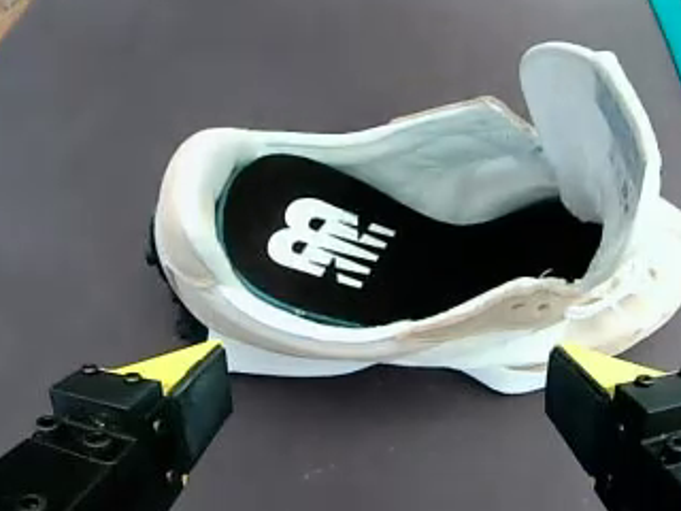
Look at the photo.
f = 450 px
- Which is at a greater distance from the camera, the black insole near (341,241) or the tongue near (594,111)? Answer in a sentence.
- The black insole is more distant.
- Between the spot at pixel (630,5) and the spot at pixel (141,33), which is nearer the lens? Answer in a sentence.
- The spot at pixel (141,33) is nearer the lens.
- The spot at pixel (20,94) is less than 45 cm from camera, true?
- yes
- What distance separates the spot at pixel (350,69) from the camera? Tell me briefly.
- Close to 28.9 cm.
